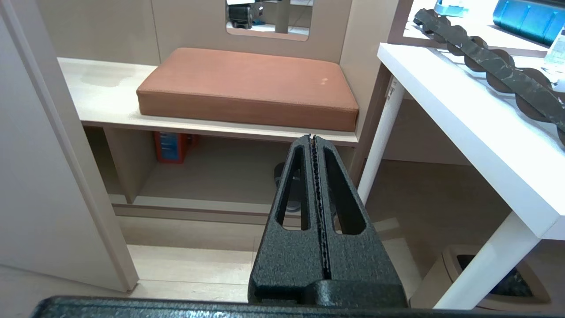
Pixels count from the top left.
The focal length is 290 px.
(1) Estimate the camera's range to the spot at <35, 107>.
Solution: 53cm
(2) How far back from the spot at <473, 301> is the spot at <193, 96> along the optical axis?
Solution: 45cm
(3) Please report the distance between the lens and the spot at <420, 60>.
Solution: 63cm
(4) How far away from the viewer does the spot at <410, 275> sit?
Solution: 103cm
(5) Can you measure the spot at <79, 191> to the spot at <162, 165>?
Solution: 62cm
